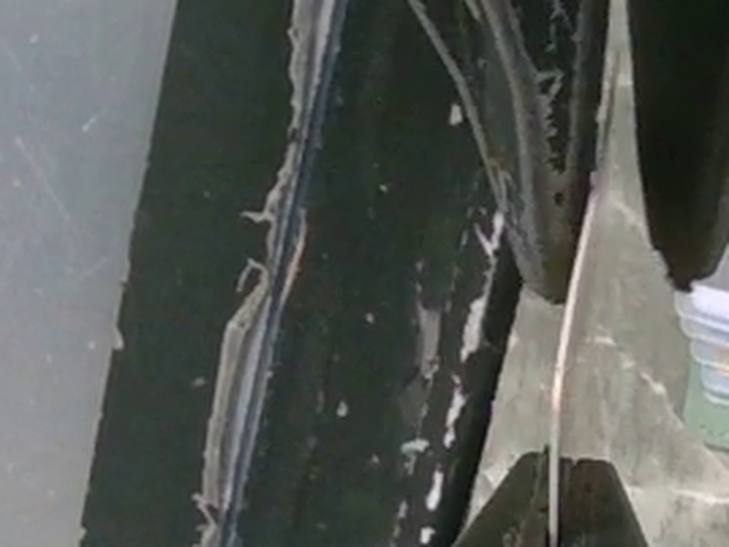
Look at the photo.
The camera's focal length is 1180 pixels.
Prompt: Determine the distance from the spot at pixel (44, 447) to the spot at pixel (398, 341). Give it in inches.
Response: ~5.2 inches

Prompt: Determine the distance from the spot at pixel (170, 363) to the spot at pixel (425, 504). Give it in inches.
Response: ~3.5 inches

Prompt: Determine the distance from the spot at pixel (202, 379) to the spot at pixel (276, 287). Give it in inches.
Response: ~1.3 inches

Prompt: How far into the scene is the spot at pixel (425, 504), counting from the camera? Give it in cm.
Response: ~28.4 centimetres

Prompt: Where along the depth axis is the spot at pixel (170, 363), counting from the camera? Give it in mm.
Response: ~334 millimetres

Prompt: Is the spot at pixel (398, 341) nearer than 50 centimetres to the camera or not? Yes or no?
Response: yes

